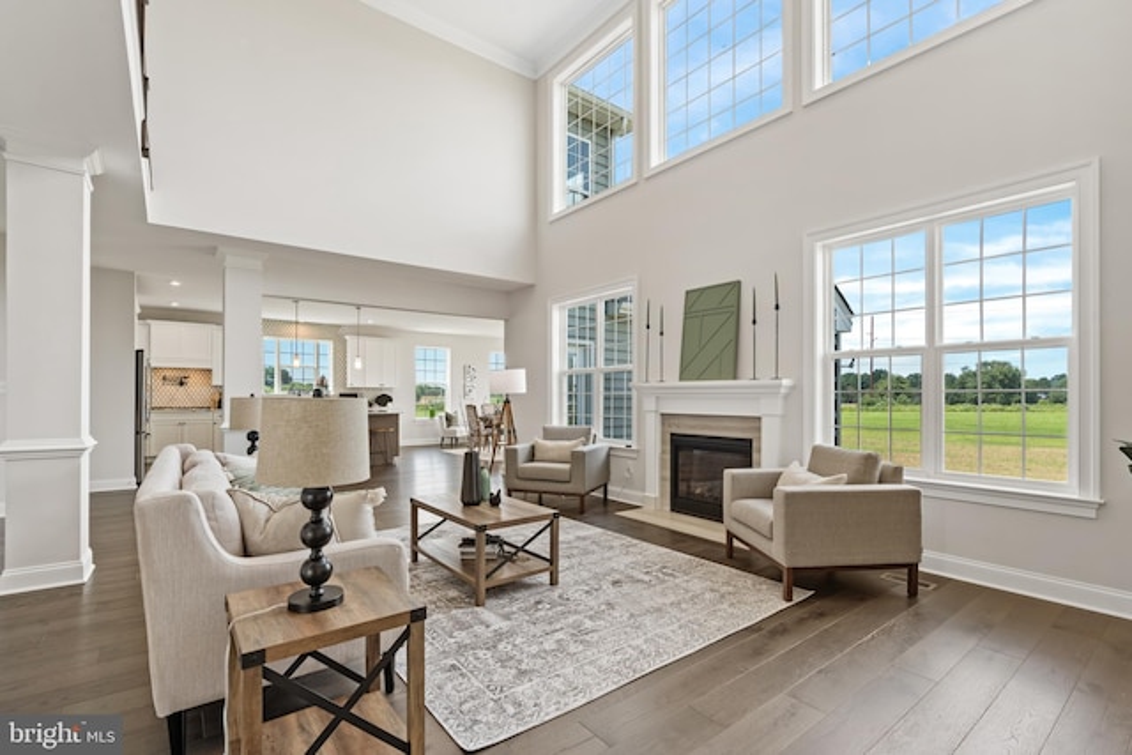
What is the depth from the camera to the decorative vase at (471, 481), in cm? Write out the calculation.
Opposite edges: (471, 449), (471, 506)
Actual span parallel to the image plane ≈ 37.6 cm
Apparent span = 506 - 449 = 57 px
Focal length ≈ 530 px
Depth = focal length * actual span / apparent span = 530 * 37.6 / 57 = 349.6 cm
